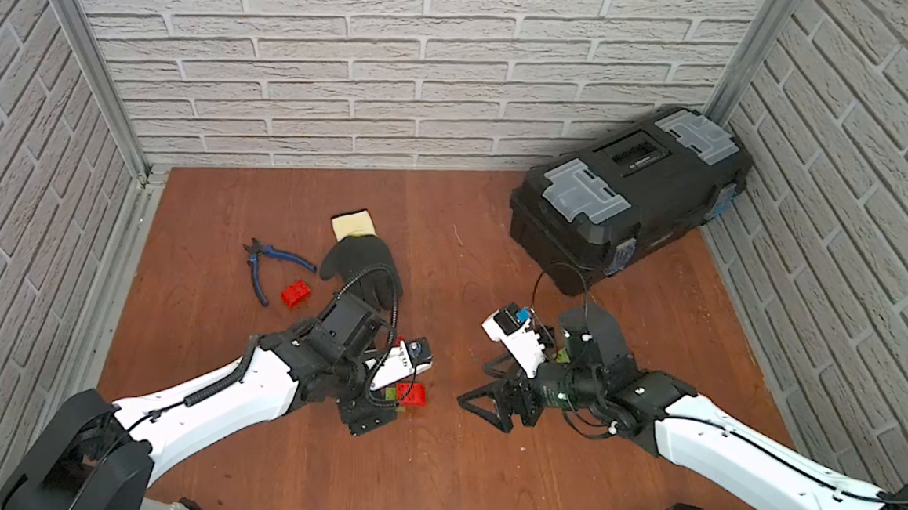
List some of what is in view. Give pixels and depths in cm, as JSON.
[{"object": "blue handled pliers", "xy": [256, 251], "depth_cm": 107.5}, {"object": "black plastic toolbox", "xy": [586, 213], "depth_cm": 92.5}, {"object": "red curved lego brick", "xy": [298, 292], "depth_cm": 101.4}]
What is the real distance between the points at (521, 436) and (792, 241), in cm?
55.9
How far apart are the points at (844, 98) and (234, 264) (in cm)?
102.4
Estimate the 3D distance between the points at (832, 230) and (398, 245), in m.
0.70
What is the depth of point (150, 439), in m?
0.45
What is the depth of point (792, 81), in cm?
94.6
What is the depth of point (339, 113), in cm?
116.4
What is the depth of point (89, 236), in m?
1.07
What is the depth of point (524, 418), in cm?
71.7
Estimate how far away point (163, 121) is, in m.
1.18
